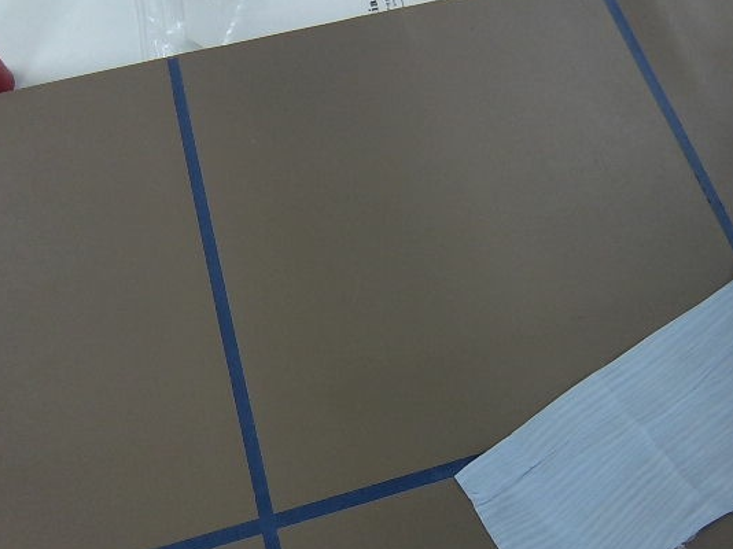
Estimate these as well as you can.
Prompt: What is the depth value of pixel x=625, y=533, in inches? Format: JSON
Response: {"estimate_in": 16.5}

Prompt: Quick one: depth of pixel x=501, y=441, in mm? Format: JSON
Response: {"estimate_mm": 442}

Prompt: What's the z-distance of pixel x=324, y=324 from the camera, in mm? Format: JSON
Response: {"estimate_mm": 478}

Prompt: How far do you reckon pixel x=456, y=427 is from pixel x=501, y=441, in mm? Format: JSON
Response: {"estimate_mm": 33}

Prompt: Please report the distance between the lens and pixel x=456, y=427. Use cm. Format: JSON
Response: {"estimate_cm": 44.8}

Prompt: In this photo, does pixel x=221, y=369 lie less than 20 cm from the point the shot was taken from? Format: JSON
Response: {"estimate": false}

